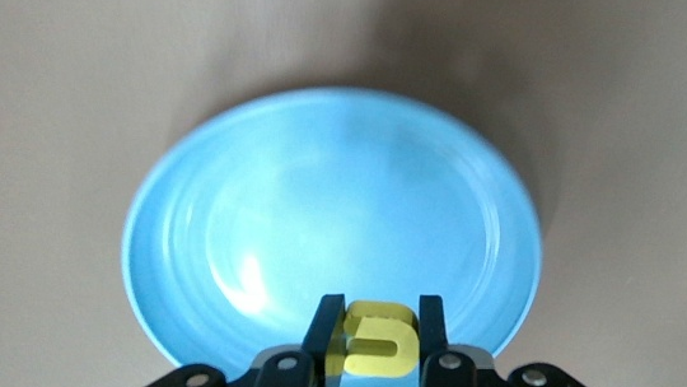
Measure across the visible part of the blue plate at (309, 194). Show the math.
Actual span ≈ 18.4 cm
Opposite edges: (122, 248), (534, 208)
Span in the image = √((534 − 122)² + (248 − 208)²) = 414 px
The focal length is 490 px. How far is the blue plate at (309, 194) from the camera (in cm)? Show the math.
Depth = focal length × actual span / span in the image = 490 × 18.4 / 414 = 21.8 cm
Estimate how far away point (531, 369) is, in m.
0.110
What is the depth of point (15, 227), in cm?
23.8
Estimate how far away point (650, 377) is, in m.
0.321
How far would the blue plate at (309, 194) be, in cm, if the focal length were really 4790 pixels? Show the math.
Depth = focal length × actual span / span in the image = 4790 × 18.4 / 414 = 212.9 cm
